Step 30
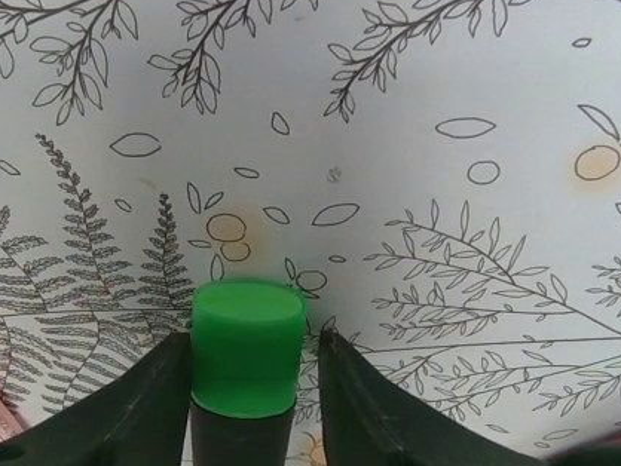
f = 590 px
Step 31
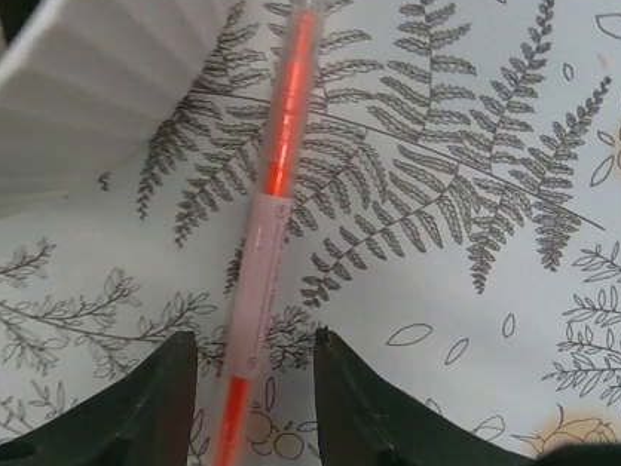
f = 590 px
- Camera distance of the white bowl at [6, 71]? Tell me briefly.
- Looks like 5.8 cm.
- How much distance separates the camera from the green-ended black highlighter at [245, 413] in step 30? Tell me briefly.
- Depth: 13.7 cm.
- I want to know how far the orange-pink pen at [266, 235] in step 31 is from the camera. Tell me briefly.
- Maybe 14.7 cm.
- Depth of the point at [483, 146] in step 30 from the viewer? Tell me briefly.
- About 12.2 cm.
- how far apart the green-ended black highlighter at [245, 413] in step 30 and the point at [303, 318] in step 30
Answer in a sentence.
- It comes to 2.8 cm.
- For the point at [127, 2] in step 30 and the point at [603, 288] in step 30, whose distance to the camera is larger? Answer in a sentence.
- The point at [603, 288] in step 30 is more distant.
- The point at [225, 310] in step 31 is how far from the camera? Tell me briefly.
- Looks like 15.7 cm.
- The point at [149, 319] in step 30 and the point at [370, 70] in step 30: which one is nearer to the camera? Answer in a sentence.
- That would be the point at [370, 70] in step 30.
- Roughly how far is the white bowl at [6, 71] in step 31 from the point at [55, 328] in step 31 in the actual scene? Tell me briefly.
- 11.6 cm
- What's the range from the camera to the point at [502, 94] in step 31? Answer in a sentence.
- The point at [502, 94] in step 31 sits about 15.3 cm away.
